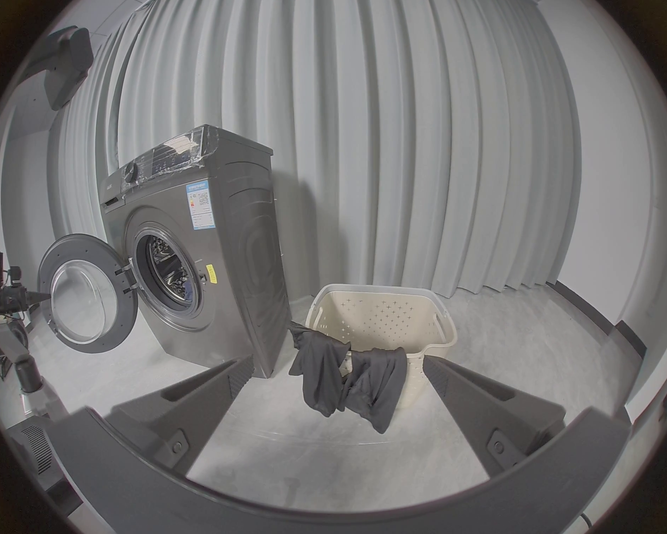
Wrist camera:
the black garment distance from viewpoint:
42.1cm
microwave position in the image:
not in frame
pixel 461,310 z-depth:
98.4cm
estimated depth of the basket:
65.2cm
